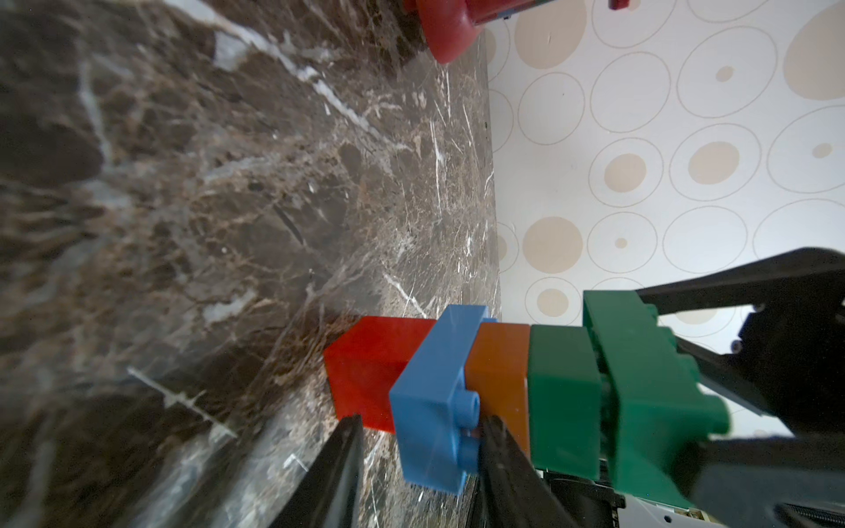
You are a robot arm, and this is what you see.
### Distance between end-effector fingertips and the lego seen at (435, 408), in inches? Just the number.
0.7

